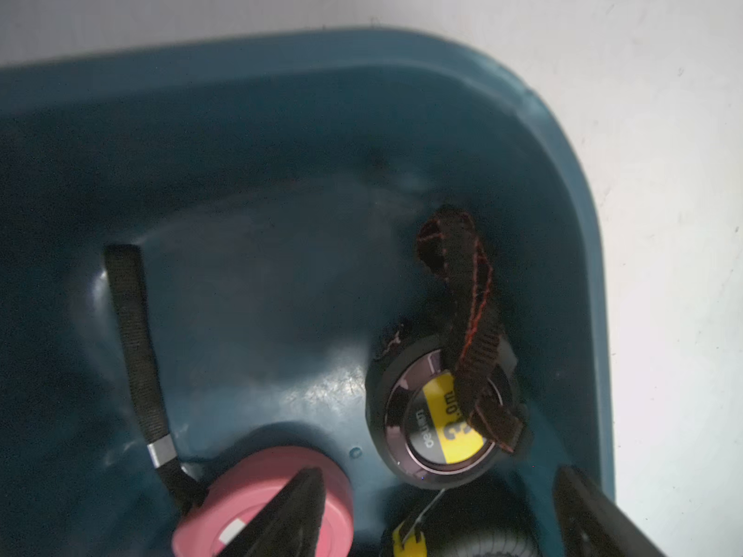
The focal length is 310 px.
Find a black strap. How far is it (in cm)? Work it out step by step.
Location: (123, 262)
Edges: (113, 245), (187, 511)
Size in pixels = √((187 - 113)² + (511 - 245)²) = 276 px
True size ≈ 9.5 cm
Depth = focal length × true size / size in pixels = 310 × 9.5 / 276 = 10.7 cm
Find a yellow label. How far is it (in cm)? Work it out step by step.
Location: (460, 439)
Edges: (430, 380), (468, 458)
Size in pixels = √((468 - 430)² + (458 - 380)²) = 87 px
True size ≈ 3.4 cm
Depth = focal length × true size / size in pixels = 310 × 3.4 / 87 = 12.1 cm
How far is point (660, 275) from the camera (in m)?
0.177
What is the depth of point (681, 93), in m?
0.155
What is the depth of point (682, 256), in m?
0.178
